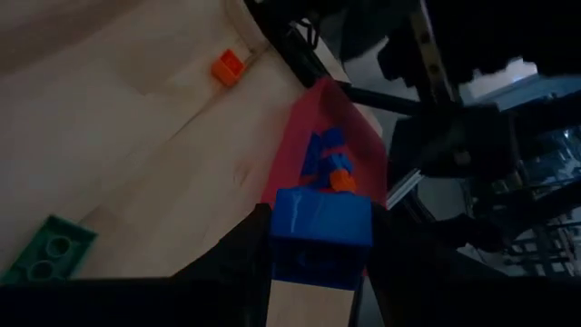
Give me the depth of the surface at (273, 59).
19.0 in.

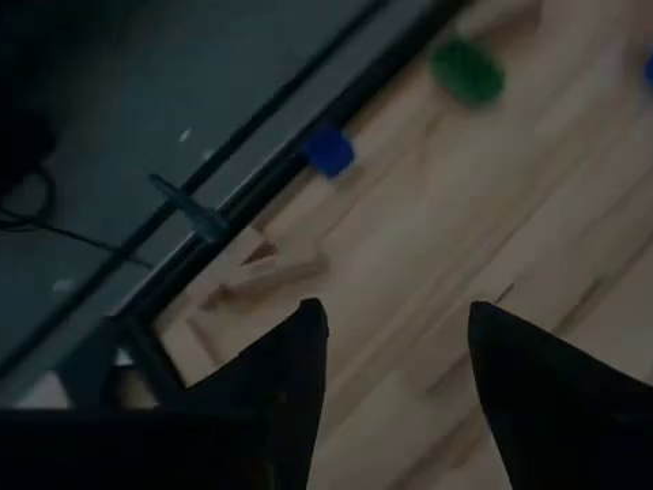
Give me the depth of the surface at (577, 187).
11.8 in.

